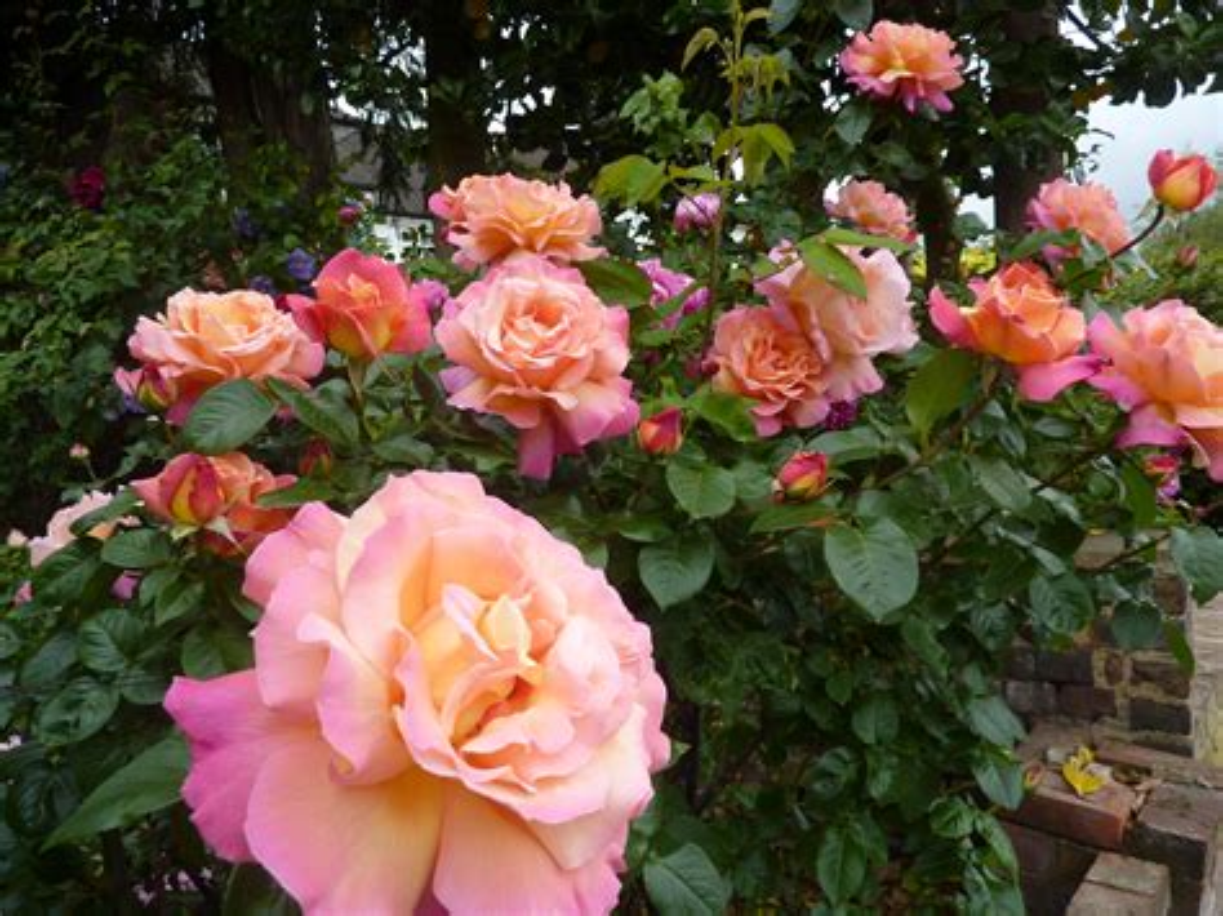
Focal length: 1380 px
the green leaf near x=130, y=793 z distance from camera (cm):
54
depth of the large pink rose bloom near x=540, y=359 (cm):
67
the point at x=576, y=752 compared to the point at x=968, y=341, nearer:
point at x=576, y=752
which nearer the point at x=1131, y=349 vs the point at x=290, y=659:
point at x=290, y=659
